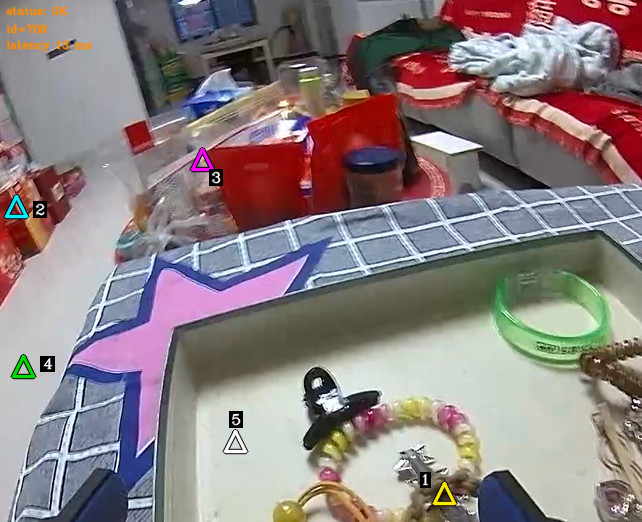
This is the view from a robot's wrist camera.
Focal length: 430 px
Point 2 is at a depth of 1.882 m.
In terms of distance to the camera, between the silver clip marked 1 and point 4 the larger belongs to point 4.
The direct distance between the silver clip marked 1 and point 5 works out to 0.108 m.
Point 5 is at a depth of 0.196 m.
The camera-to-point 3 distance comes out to 0.707 m.
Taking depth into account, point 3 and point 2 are 1.849 m apart.
